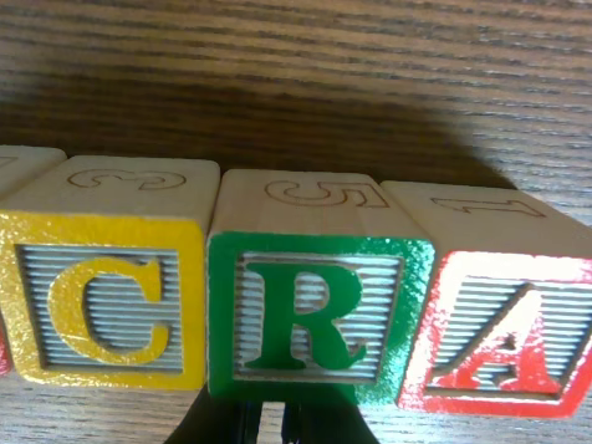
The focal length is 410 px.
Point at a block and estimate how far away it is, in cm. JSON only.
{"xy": [540, 284], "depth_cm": 5.6}
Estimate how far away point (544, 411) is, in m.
0.064
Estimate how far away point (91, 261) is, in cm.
5.6
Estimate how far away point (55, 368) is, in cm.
6.3
